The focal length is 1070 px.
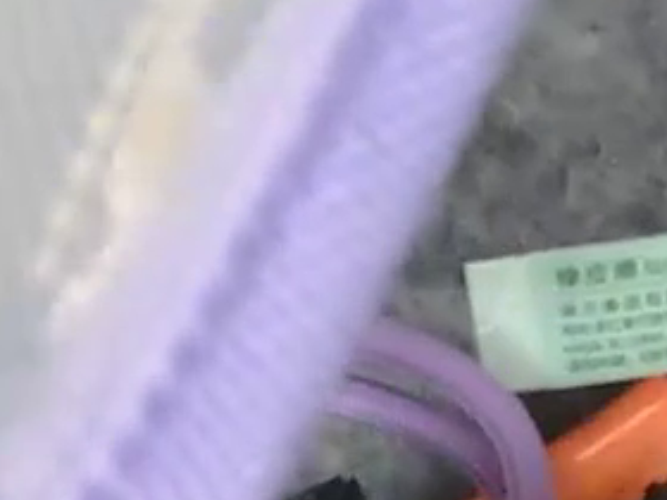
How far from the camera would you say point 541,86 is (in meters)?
0.135

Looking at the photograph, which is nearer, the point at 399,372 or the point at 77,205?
the point at 399,372

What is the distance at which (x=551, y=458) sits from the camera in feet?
0.407

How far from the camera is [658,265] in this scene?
11.7 centimetres

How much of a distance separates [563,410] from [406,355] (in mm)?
26

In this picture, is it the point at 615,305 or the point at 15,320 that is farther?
the point at 15,320

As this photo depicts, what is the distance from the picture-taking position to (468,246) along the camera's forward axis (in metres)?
0.136

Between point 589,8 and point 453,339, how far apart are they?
4.5 cm

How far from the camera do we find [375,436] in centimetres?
13.7

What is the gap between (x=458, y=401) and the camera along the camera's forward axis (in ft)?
0.394

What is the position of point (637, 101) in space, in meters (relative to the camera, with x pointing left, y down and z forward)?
(-0.038, -0.019, 0.134)

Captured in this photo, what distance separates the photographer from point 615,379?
0.118m

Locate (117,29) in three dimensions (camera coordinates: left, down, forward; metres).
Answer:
(0.026, -0.027, 0.141)

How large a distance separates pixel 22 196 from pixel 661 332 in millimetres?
81

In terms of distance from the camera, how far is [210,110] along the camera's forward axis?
137mm

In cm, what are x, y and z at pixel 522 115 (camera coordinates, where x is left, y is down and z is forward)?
(-2.4, -1.7, 13.6)

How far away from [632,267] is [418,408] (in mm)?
29

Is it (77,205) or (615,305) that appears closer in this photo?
(615,305)

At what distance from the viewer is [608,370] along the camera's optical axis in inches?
4.65

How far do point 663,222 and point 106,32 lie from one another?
0.074 metres
